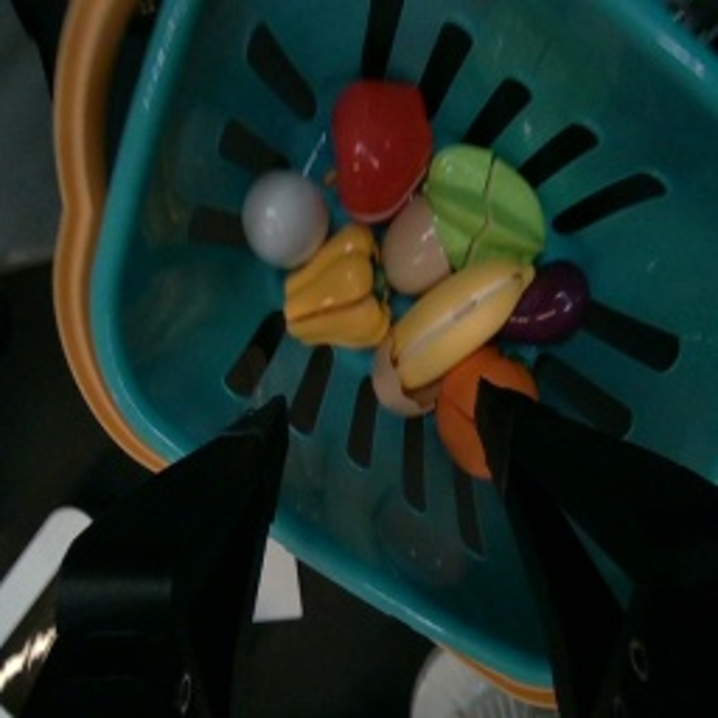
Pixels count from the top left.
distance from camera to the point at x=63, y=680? Its depth is about 6.6 cm.
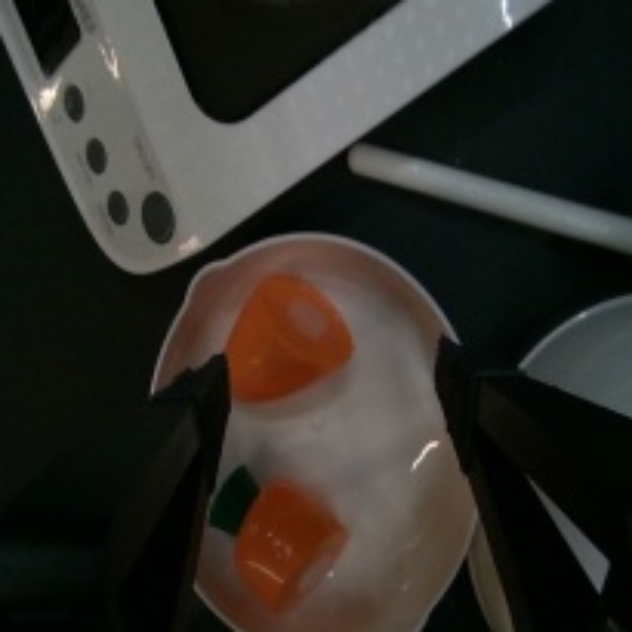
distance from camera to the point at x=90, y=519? Its depth is about 7.3 cm.
